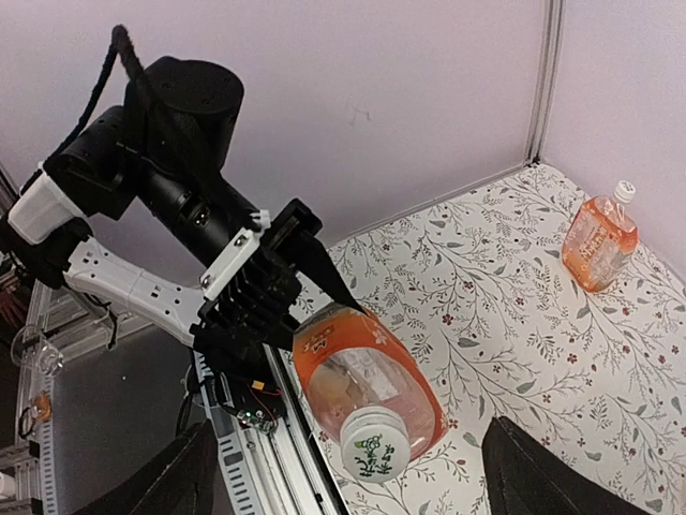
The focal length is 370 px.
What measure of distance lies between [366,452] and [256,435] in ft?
1.231

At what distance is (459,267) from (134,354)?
1.946 ft

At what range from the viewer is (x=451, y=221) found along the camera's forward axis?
0.678 m

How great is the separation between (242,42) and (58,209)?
320 millimetres

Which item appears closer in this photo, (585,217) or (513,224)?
(585,217)

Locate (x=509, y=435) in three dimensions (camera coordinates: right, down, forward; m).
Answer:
(0.041, 0.045, 0.078)

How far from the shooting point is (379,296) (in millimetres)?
587

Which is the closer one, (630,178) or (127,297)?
(127,297)

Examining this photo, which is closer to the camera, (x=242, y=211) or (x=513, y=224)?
(x=242, y=211)

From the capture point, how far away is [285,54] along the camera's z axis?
0.463 m

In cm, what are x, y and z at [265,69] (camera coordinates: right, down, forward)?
(-11.3, -26.5, 46.6)

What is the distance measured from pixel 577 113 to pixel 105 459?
110.5 centimetres

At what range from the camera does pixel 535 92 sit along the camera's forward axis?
69.4 centimetres

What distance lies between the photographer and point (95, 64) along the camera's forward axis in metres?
0.351

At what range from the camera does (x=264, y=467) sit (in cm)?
42.3

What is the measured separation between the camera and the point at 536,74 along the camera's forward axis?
2.163ft

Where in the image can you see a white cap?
[623,193]

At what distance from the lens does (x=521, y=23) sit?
557 millimetres
